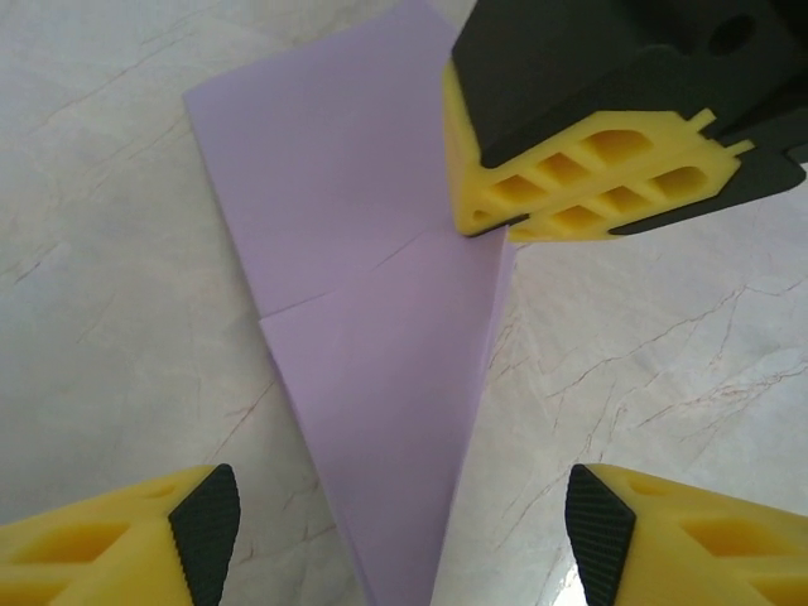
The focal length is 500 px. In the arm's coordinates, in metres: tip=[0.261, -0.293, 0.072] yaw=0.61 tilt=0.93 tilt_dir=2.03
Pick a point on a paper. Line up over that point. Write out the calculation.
Paper: at (321, 135)
Spot straight below the gripper: (363, 511)
Gap right in the image ≈ -0.020 m
Gap up in the image ≈ 0.132 m
Image right, in the arm's axes = (cos(yaw), sin(yaw)) = (cos(0.61), sin(0.61)) = (0.820, 0.573)
Image up, in the arm's axes = (-sin(yaw), cos(yaw)) = (-0.573, 0.820)
Move = gap right * image right + gap up * image up = -0.020 * (0.820, 0.573) + 0.132 * (-0.573, 0.820) = (-0.092, 0.097) m
Target = tip + move = (0.261, -0.293) + (-0.092, 0.097) = (0.169, -0.196) m
Length of the move = sqrt((-0.092)^2 + 0.097^2) = 0.134 m
Lined up before moving (within 0.02 m)? 0.134 >= 0.02, so no
